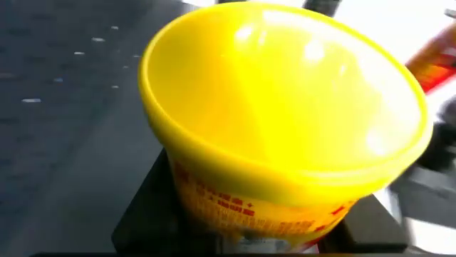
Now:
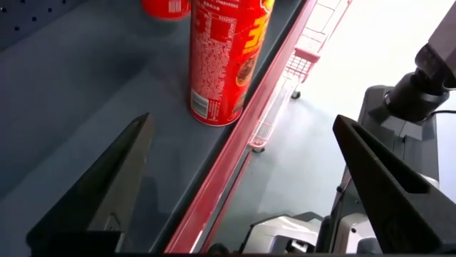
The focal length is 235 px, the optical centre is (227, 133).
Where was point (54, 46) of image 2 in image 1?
[63, 221]
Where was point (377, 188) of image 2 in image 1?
on the gripper
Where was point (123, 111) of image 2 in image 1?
out of view
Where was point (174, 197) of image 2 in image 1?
out of view
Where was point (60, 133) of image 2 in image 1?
out of view
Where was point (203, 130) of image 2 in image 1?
out of view
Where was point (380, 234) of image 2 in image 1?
on the gripper
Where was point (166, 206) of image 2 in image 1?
out of view
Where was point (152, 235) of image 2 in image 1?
out of view
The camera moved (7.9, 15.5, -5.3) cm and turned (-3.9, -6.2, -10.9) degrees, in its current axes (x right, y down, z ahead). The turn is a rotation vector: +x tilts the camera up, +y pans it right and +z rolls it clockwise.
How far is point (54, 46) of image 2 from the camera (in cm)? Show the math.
In image 1: (63, 221)
Lens distortion: small
Corrected for the turn = (63, 221) rotated by (3.9, 6.2, 10.9) degrees = (90, 171)
Parallax in y = 171 − 46 = 125 px
Pixels from centre = 171 − 133 = 38 px
Depth = (focal length × move down − pixels from centre × move ahead) / parallax = (235 × 15.5 − 38 × (-5.3)) / 125 = (3642.5 − (-201.4)) / 125 = 3843.9 / 125 = 30.8 cm
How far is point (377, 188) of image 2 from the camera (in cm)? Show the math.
In image 1: it moves with the camera, so can't triangulate
Estimated depth ≈ 9.1 cm
